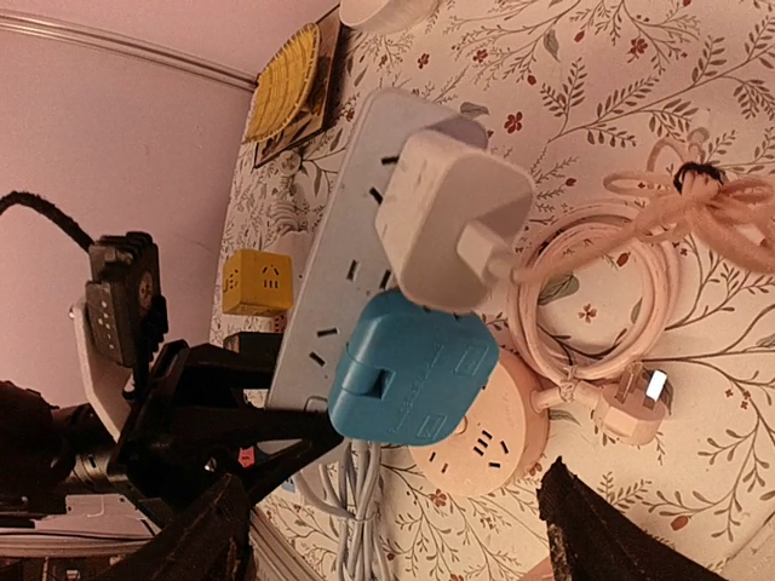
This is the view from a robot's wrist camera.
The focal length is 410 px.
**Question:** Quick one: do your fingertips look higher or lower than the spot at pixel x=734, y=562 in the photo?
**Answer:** higher

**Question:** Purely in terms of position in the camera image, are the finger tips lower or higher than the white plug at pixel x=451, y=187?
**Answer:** lower

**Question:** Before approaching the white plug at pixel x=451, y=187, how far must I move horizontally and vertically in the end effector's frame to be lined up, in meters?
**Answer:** 0.014 meters to the right, 0.068 meters up

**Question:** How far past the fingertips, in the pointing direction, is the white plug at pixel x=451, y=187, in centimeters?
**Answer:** 3.6 centimeters

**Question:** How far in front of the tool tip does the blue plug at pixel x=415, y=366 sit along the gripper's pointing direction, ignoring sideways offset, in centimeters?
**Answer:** 6.2 centimeters

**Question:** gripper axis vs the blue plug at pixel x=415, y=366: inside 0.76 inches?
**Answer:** yes

